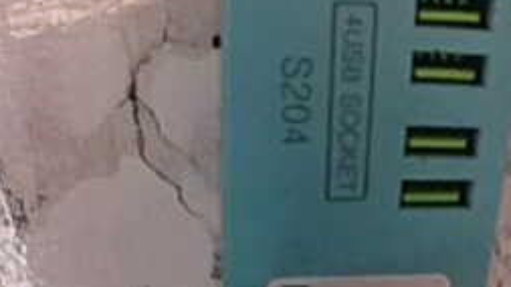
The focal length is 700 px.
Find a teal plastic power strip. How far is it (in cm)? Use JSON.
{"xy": [372, 25], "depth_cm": 10.4}
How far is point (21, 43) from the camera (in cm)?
12.6
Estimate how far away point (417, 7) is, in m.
0.104
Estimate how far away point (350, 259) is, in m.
0.121
